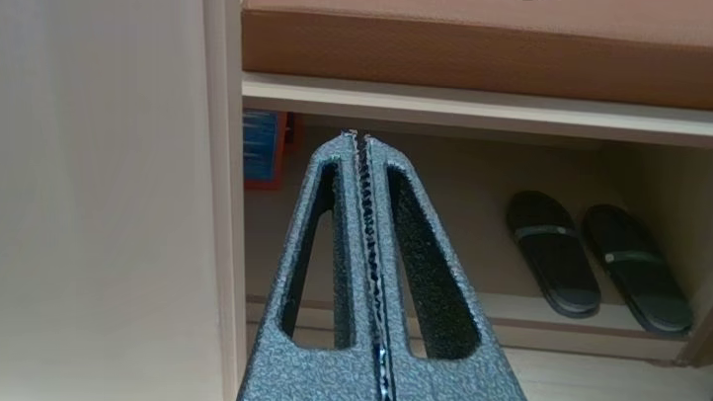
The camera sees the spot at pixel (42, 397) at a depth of seventy-nine centimetres.
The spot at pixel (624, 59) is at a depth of eighty centimetres.
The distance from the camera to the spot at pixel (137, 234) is fifty-eight centimetres.
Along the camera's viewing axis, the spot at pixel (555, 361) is one hundred five centimetres out.
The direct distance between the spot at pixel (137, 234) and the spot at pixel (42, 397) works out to thirty-seven centimetres.
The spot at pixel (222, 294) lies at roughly sixty-two centimetres from the camera.
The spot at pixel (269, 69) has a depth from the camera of eighty centimetres.
